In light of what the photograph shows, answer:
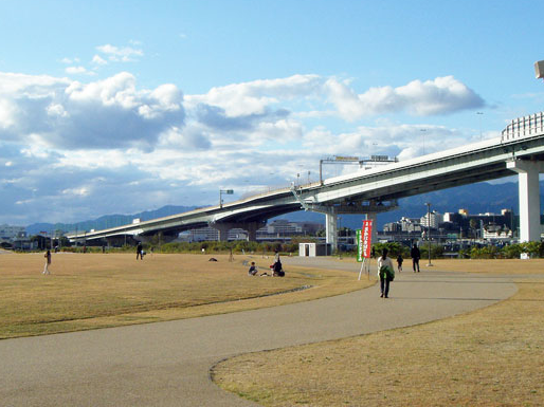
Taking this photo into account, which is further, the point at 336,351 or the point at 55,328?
the point at 55,328

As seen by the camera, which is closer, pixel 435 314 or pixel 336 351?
pixel 336 351

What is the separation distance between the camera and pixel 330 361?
11886mm

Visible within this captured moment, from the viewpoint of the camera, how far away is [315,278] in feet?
132

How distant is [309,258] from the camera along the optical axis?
76.6m

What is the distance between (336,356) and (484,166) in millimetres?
63660

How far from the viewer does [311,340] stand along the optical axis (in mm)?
14610

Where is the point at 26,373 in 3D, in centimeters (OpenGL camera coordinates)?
(-417, -290, -1104)

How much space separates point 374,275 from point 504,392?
108 ft

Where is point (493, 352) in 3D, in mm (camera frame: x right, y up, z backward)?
(4155, -2809, -12582)

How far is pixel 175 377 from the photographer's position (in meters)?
10.5

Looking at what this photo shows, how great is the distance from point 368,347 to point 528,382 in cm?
402

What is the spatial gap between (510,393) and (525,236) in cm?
6187

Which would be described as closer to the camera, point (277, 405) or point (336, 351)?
point (277, 405)

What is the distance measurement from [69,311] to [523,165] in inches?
2189

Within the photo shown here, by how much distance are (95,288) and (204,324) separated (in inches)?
556

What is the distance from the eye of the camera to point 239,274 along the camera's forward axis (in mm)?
43567

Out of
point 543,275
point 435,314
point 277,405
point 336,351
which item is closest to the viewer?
point 277,405

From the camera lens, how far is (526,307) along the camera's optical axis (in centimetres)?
2108

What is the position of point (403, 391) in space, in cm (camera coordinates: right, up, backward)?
(185, -265, -934)

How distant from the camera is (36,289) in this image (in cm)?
2956

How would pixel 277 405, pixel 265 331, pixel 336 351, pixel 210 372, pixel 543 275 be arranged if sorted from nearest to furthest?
pixel 277 405, pixel 210 372, pixel 336 351, pixel 265 331, pixel 543 275

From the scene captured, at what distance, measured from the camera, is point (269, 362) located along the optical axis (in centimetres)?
1194
